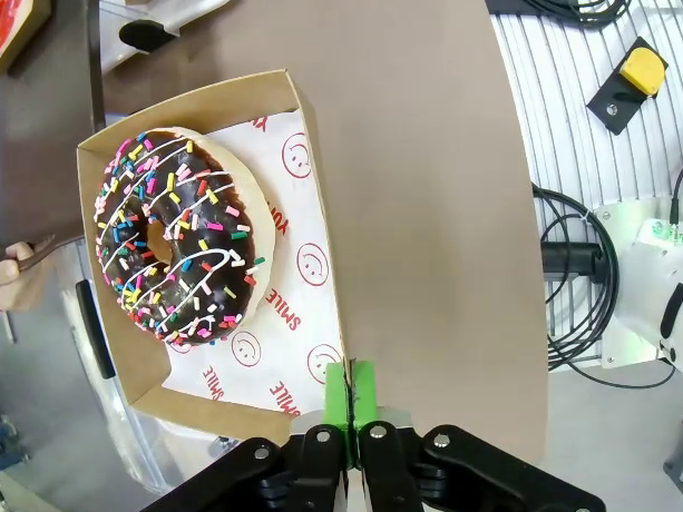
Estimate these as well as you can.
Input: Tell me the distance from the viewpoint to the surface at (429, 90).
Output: Roughly 38.1 centimetres.
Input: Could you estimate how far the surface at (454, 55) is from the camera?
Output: Roughly 36.7 centimetres.
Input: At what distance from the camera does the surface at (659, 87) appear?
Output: Roughly 38.2 centimetres.
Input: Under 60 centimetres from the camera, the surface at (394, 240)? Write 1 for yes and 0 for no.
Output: 1
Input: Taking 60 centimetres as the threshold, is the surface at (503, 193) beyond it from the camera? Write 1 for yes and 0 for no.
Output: 0
